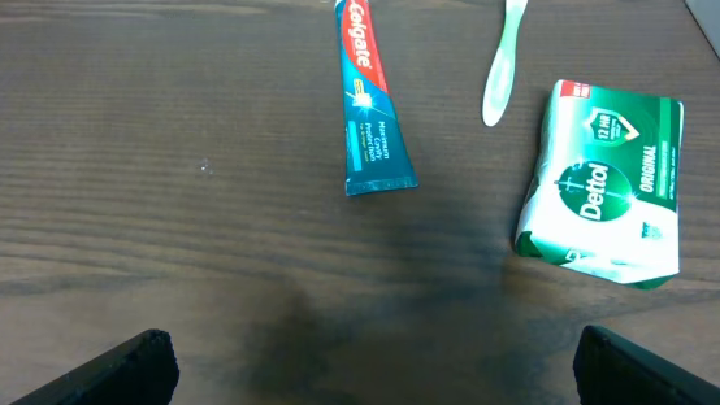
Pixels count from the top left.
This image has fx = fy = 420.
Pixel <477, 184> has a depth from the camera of 8.0 in.
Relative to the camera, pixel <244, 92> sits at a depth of 9.6 in.
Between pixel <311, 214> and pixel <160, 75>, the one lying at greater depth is pixel <160, 75>.
